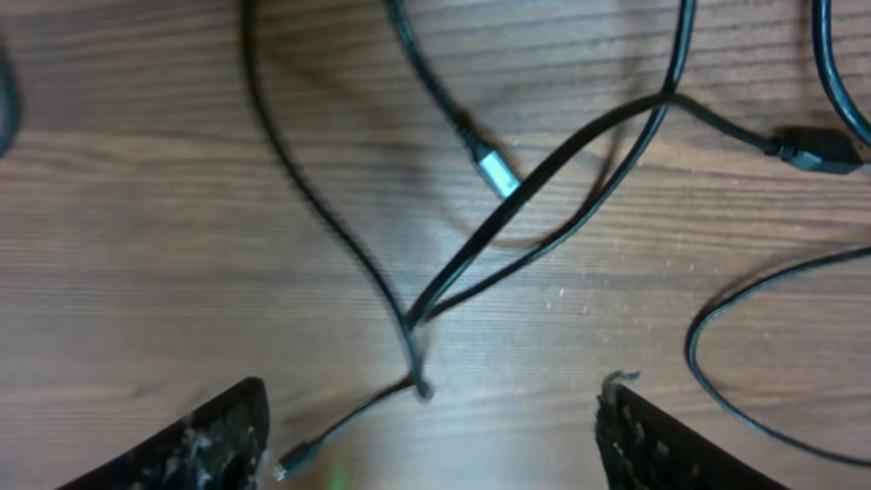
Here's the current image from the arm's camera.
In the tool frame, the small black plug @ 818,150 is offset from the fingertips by 6.0 in to the right, 1.2 in up and 4.0 in forward.
